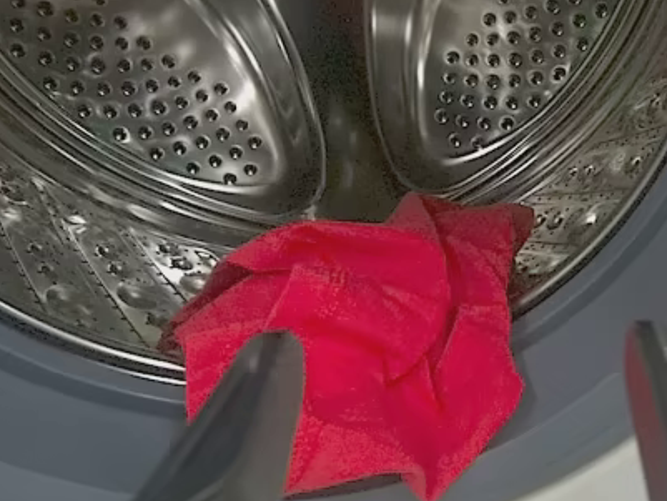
Between pixel 358,247 and pixel 604,310, which is further from where the shot was taken? Answer in a sentence.
Between pixel 604,310 and pixel 358,247, the object deeper in the scene is pixel 358,247.

how far pixel 182,230 from pixel 393,54
In cm, please. Answer in a sentence.
Pixel 182,230 and pixel 393,54 are 19.8 cm apart.

depth from camera for pixel 566,252
In cm, please. Answer in a sentence.
Looking through the camera, pixel 566,252 is about 30.5 cm away.

